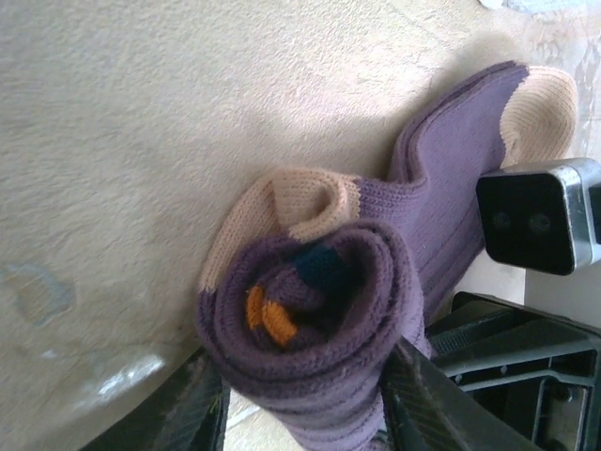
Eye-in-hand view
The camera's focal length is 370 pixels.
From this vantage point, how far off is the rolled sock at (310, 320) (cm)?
8.5 cm

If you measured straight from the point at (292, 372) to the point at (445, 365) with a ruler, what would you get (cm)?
7.2 cm

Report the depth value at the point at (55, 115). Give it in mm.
63 mm

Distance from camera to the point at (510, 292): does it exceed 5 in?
yes

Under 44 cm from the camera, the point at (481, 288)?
yes

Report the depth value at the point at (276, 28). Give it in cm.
9.0 cm

